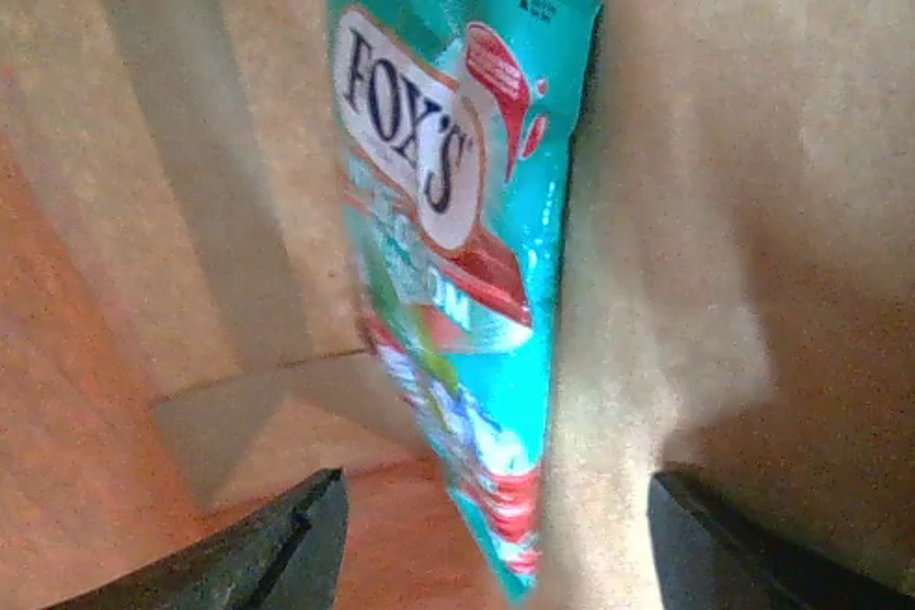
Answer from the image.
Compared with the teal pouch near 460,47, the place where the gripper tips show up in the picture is lower.
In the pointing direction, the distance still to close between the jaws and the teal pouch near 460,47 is 5.9 centimetres.
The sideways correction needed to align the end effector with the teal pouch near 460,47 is 0.8 centimetres to the left.
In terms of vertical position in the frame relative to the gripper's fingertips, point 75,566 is further down.
